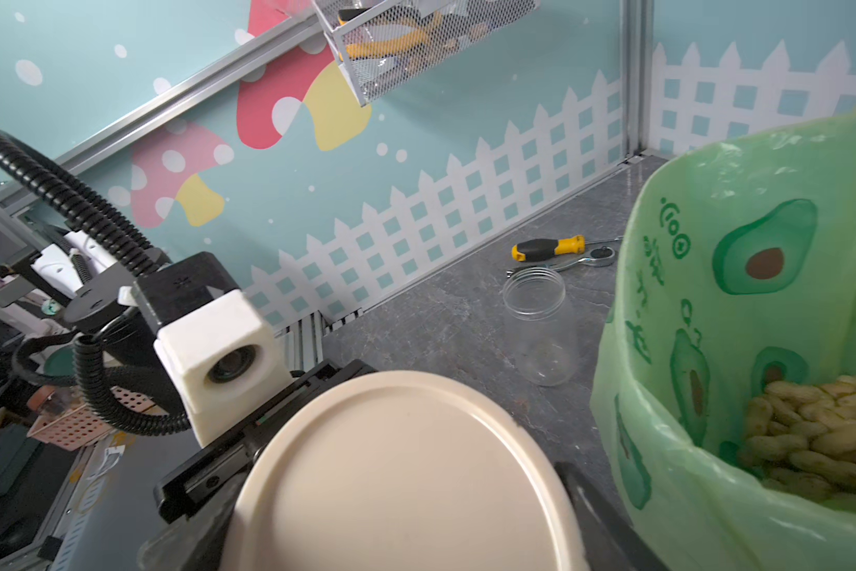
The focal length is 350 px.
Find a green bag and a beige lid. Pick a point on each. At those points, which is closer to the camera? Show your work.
Green bag: pixel (762, 259), depth ≈ 21.8 cm
Beige lid: pixel (404, 515), depth ≈ 8.2 cm
Depths: 8.2 < 21.8
Closer: beige lid
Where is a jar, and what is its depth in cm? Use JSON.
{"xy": [539, 322], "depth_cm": 36.3}
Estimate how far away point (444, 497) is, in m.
0.08
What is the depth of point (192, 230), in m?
0.61
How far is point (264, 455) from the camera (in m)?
0.09
